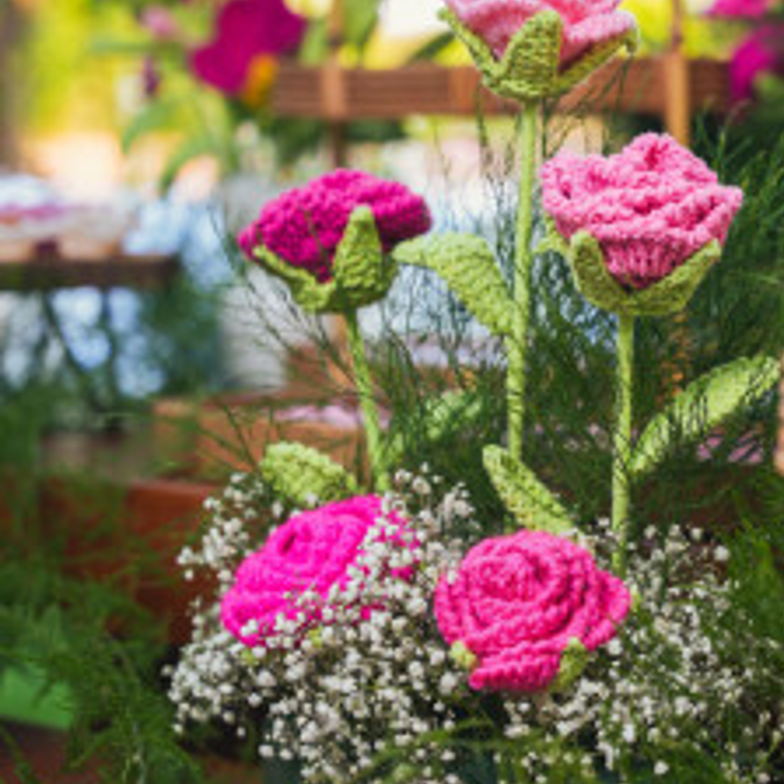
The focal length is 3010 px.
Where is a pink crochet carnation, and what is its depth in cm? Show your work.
Location: (306, 565)
Opposite edges: (225, 621), (393, 512)
Span in pixels = √((393 - 225)² + (621 - 512)²) = 200 px
Physical span ≈ 7.5 cm
Distance = focal length × physical span / span in pixels = 3010 × 7.5 / 200 = 112.9 cm
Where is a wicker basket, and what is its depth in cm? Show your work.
Location: (463, 85)
Opposite edges: (278, 68), (726, 64)
Span in pixels = √((726 - 278)² + (68 - 64)²) = 448 px
Physical span ≈ 23.3 cm
Distance = focal length × physical span / span in pixels = 3010 × 23.3 / 448 = 156.5 cm
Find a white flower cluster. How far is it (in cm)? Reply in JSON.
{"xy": [488, 750], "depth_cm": 111.7}
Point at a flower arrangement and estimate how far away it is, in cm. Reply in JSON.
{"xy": [551, 607], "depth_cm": 106.9}
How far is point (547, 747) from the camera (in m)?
1.08
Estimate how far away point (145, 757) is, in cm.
122.1
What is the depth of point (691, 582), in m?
1.15
